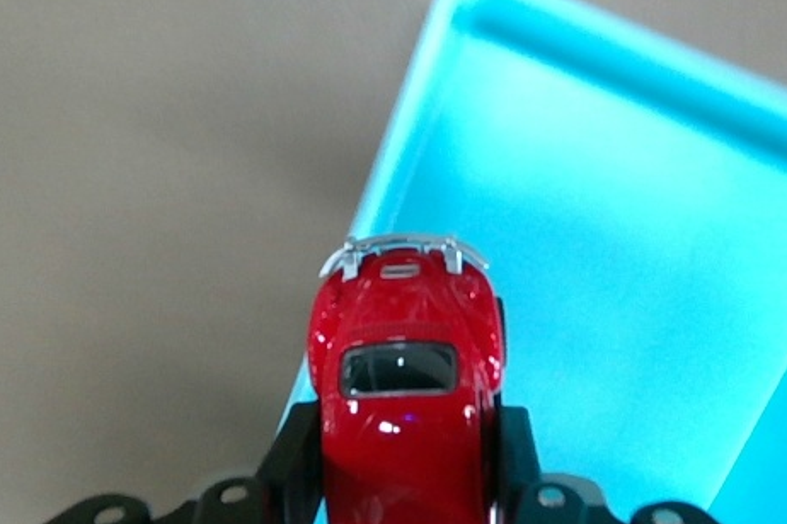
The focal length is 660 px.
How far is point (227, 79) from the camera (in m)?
0.314
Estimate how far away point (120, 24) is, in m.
0.309
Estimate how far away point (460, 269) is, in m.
0.169
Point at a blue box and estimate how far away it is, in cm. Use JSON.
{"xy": [746, 279], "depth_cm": 33.3}
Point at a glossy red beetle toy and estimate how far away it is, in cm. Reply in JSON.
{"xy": [406, 347], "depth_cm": 14.6}
